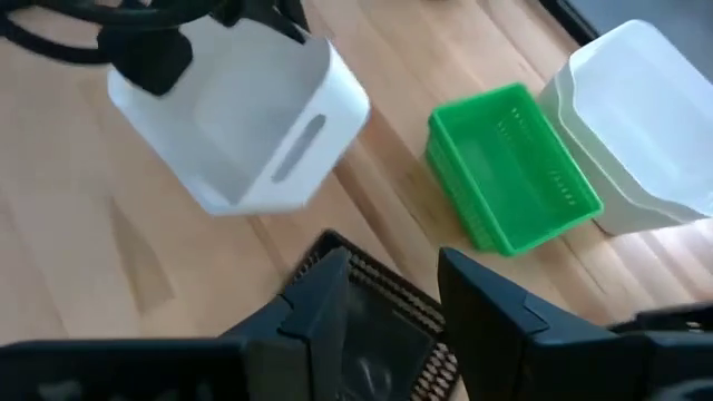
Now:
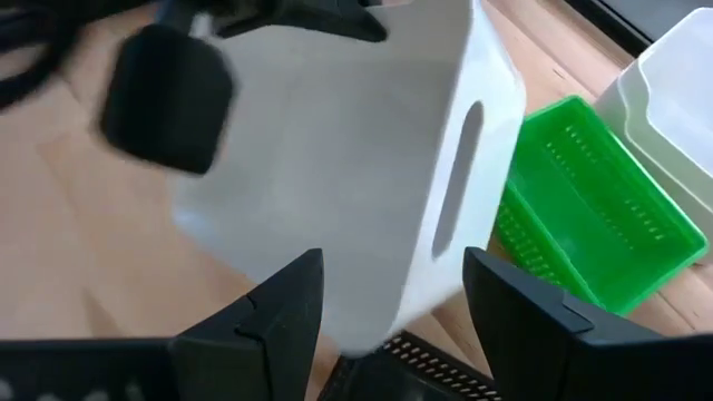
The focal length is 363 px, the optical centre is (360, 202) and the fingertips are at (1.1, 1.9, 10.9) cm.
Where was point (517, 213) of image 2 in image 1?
[456, 169]
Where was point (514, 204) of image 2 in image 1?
[454, 162]
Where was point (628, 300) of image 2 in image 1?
[534, 238]
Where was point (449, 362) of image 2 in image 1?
[385, 274]
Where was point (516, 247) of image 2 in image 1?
[454, 195]
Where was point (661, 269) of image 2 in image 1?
[565, 219]
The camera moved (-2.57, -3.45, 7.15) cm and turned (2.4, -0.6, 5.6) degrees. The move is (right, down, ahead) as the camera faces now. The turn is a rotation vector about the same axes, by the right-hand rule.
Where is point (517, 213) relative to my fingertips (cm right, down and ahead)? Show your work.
Match in image 1: (456, 169)
Lens distortion: small
With the camera's turn undone = (456, 169) rotated by (-2.4, 0.6, -5.6) degrees = (457, 175)
Disparity in x = 457 - 517 = -60 px
Pixels from centre = 457 - 360 = 97 px
Depth = (focal length * move right - pixels from centre * move ahead) / disparity = (363 * (-2.57) - 97 * 7.15) / (-60) = (-932.91 - 693.55) / (-60) = -1626.46 / (-60) = 27.1 cm
Right of the camera = (x - centre x) * depth / focal length = (517 - 360) * 27.1 / 363 = 11.7 cm
Down from the camera = (y - centre y) * depth / focal length = (213 - 202) * 27.1 / 363 = 0.8 cm
Offset = (right, down, depth) - fingertips = (11.7, 0.8, 27.1) - (1.1, 1.9, 10.9) = (10.6, -1.1, 16.2) cm
Between the fingers? no
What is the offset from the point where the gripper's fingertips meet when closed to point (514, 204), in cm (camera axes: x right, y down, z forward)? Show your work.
Match in image 1: (454, 162)
Lens distortion: small
With the camera's turn undone = (454, 162) rotated by (-2.4, 0.6, -5.6) degrees = (454, 168)
Disparity in x = 454 - 514 = -60 px
Pixels from centre = 454 - 360 = 94 px
Depth = (focal length * move right - pixels from centre * move ahead) / disparity = (363 * (-2.57) - 94 * 7.15) / (-60) = (-932.91 - 672.1) / (-60) = -1605.01 / (-60) = 26.8 cm
Right of the camera = (x - centre x) * depth / focal length = (514 - 360) * 26.8 / 363 = 11.4 cm
Down from the camera = (y - centre y) * depth / focal length = (204 - 202) * 26.8 / 363 = 0.1 cm
Offset = (right, down, depth) - fingertips = (11.4, 0.1, 26.8) - (1.1, 1.9, 10.9) = (10.3, -1.8, 15.9) cm
Between the fingers? no
